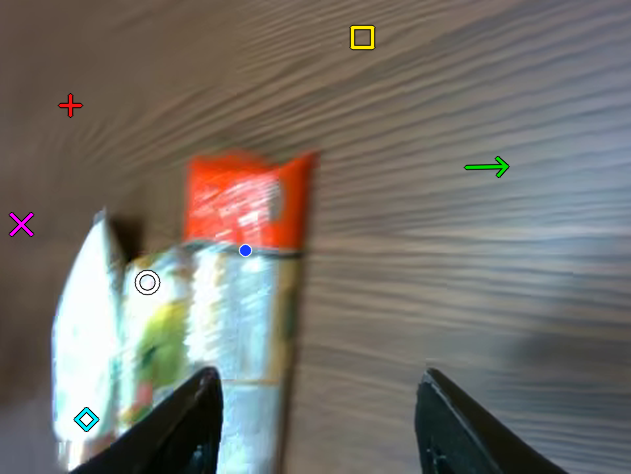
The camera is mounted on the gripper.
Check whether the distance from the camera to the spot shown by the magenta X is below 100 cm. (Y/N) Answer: Y.
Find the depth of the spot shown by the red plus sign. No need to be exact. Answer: About 46 cm.
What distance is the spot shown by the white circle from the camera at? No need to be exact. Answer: About 30 cm.
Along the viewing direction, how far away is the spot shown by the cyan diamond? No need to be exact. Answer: About 34 cm.
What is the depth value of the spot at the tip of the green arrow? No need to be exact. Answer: About 22 cm.
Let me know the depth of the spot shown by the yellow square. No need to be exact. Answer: About 27 cm.
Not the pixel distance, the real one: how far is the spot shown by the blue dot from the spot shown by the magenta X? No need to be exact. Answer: About 39 cm.
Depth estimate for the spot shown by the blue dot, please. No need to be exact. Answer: About 26 cm.
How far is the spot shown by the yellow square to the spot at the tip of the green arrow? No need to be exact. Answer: About 12 cm.
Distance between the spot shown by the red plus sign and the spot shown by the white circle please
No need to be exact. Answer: About 28 cm.
